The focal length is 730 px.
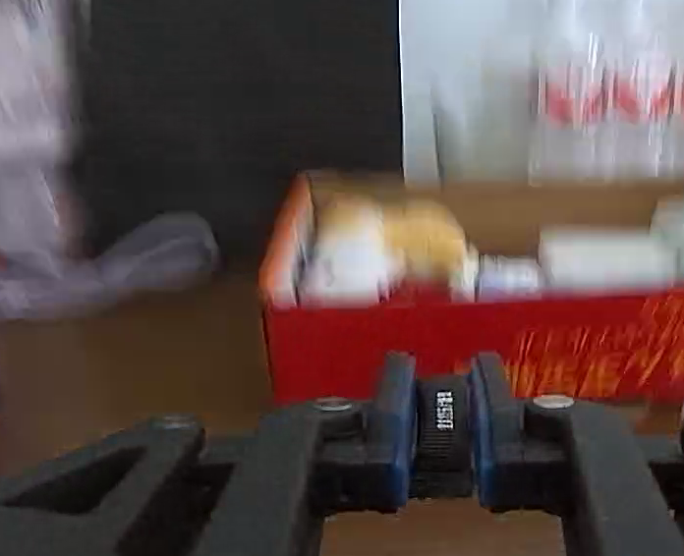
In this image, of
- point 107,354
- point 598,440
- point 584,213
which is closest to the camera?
point 598,440

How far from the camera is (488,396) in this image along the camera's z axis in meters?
0.116

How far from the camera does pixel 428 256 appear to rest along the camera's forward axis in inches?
19.78

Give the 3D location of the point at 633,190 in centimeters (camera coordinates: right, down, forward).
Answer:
(22.7, -6.6, 53.9)

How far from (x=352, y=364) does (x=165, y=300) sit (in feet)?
0.758

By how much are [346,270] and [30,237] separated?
1.061 feet

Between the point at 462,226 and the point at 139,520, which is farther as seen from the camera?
the point at 462,226

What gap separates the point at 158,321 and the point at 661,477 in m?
0.449

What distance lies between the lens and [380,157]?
1.829 ft

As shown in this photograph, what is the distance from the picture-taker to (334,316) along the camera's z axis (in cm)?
34.0

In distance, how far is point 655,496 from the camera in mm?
74

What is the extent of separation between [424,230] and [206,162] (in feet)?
0.608

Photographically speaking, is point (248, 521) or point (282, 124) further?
point (282, 124)

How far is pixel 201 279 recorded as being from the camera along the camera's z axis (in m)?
0.575

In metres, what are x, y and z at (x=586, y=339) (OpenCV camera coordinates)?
(0.117, 0.031, 0.342)

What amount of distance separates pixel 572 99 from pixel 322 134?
21.6cm

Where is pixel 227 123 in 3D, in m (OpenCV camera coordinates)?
(-0.091, -0.119, 0.562)

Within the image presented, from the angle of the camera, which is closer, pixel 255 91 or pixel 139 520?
pixel 139 520

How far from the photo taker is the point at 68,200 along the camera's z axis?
2.034 ft

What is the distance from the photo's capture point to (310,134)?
1.828 feet

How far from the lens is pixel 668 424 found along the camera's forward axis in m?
0.341

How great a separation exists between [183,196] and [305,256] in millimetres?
150

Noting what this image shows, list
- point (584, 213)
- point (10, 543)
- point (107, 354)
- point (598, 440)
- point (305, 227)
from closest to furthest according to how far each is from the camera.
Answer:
point (10, 543) < point (598, 440) < point (107, 354) < point (305, 227) < point (584, 213)
